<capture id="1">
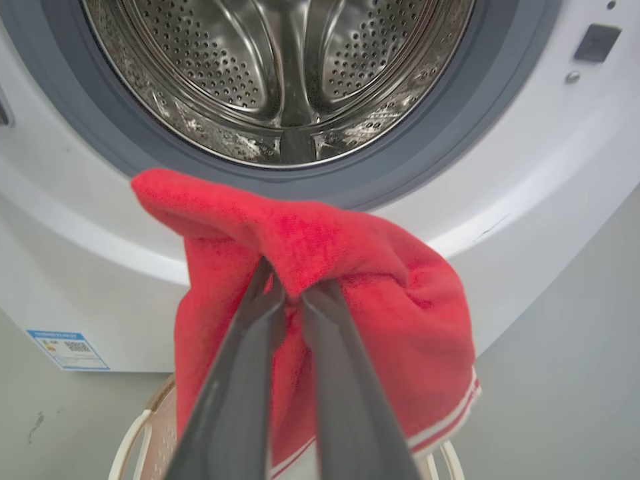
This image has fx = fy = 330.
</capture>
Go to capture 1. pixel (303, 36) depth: 52.8 cm
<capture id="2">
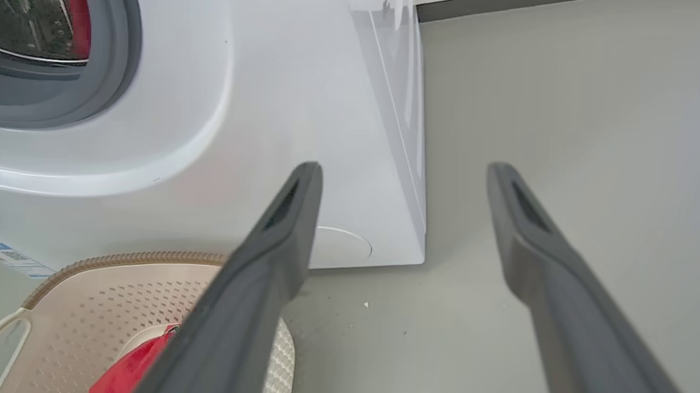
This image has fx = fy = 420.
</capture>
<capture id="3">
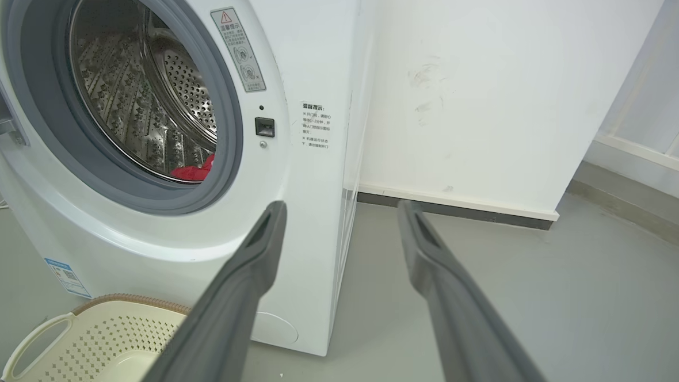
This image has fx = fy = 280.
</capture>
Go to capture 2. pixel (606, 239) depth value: 50.6 cm
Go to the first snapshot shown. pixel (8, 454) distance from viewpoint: 38.6 cm
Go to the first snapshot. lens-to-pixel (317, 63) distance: 56.3 cm
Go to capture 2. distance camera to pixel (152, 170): 42.2 cm
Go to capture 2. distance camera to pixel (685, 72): 61.1 cm
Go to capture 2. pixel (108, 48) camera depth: 31.0 cm
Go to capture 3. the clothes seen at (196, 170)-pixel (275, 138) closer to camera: pixel (275, 138)
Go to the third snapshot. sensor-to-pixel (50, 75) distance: 38.8 cm
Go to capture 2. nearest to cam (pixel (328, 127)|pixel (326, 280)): pixel (328, 127)
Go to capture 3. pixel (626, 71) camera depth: 71.9 cm
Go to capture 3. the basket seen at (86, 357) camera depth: 47.2 cm
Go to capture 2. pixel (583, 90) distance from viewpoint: 64.8 cm
